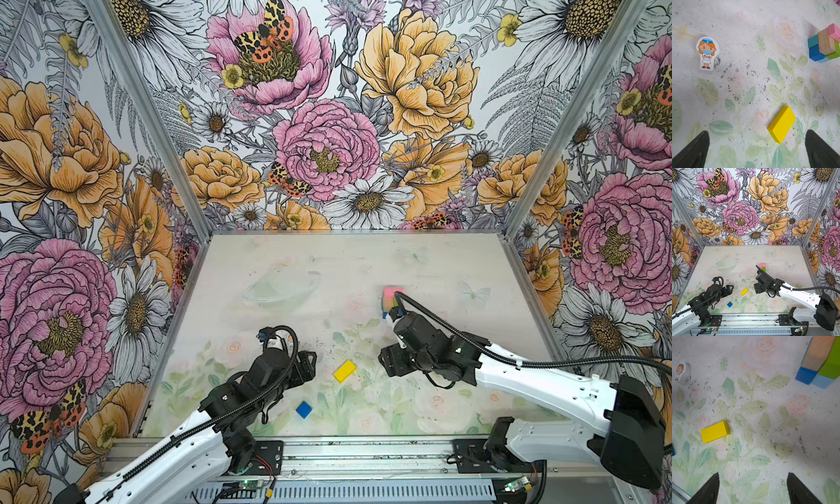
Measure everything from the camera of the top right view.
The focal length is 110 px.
The approach-axis offset between the TCP and the pink brick seen at (836,32) is 9 inches.
Ignoring sideways offset, the wood block tower seen at (825,42) is ahead of the fingertips along the tool axis by 9 inches.
Seen from the wrist camera, the pink brick seen at (836,32) is offset from the fingertips by 8 inches to the right.
To reach the wood block tower seen at (825,42), the hand has to go right.
